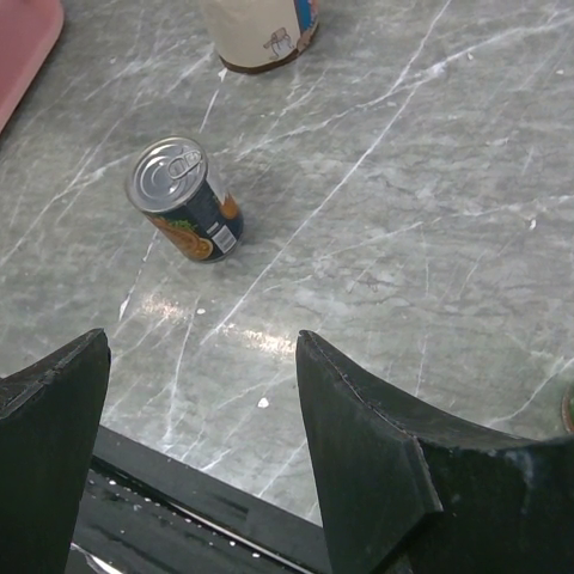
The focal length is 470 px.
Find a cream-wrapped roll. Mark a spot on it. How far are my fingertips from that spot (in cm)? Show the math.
Where the fingertips would meet: at (200, 342), depth ≈ 14.9 cm
Cream-wrapped roll: at (260, 35), depth ≈ 48.4 cm
Forward = object depth - fingertip depth = 48.4 - 14.9 = 33.5 cm
Right of the fingertips ≈ 5.0 cm
Down from the fingertips ≈ -27.7 cm
Total distance = √(forward² + right² + down²) = √(33.5² + 5.0² + (-27.7)²) = 43.8 cm
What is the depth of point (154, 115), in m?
0.57
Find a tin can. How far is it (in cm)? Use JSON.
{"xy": [175, 188], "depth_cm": 38.0}
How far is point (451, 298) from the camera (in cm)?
37.9
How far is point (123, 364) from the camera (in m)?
0.46
